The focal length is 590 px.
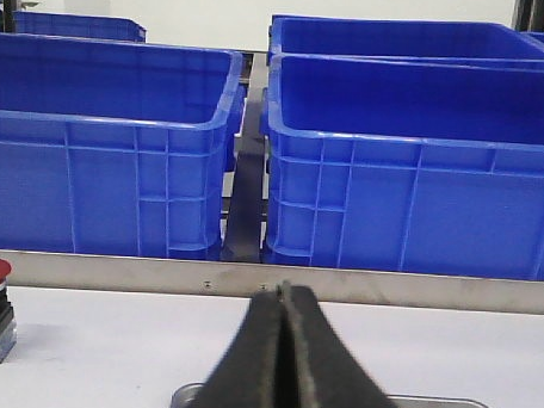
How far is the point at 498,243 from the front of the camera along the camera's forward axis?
58.5 cm

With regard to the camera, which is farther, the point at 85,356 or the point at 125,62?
the point at 125,62

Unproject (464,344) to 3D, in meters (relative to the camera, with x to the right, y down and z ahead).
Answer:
(0.175, 0.127, 0.543)

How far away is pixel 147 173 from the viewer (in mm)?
556

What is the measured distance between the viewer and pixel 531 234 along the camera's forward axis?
57.8cm

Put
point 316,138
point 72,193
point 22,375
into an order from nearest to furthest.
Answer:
point 22,375
point 316,138
point 72,193

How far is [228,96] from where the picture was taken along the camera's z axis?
613 mm

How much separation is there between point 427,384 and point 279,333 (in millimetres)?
427

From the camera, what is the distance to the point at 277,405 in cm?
8.2

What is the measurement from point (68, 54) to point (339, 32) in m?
0.50

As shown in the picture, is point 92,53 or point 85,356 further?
point 92,53

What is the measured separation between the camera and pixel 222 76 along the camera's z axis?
0.81 metres

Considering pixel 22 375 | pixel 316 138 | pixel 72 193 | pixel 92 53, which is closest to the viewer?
pixel 22 375

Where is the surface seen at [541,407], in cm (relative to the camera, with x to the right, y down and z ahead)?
(20.8, 15.7, 46.7)

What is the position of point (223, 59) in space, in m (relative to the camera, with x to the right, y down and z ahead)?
(-0.067, -0.200, 0.803)

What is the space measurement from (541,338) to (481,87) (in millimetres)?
377

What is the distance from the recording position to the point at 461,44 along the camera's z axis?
3.545ft

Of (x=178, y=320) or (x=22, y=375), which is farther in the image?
(x=178, y=320)

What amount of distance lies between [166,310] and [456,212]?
0.29m

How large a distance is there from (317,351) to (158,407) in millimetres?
381

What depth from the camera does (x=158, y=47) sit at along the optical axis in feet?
2.63

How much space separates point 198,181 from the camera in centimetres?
56.0

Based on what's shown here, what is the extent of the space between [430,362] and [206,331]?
0.20 m
